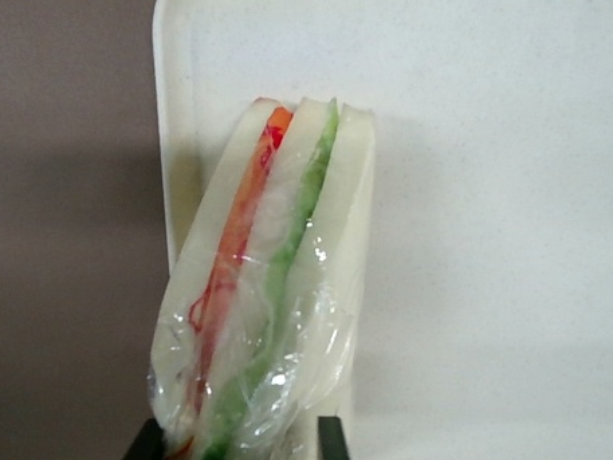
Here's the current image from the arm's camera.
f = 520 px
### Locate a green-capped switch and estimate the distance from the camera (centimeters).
I don't see the green-capped switch anywhere in the frame.

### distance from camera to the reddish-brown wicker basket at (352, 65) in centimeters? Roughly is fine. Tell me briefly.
I don't see the reddish-brown wicker basket anywhere in the frame.

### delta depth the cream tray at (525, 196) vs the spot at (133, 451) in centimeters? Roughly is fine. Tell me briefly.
I'd say 7 centimetres.

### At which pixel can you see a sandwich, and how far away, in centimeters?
(263, 330), 13 centimetres

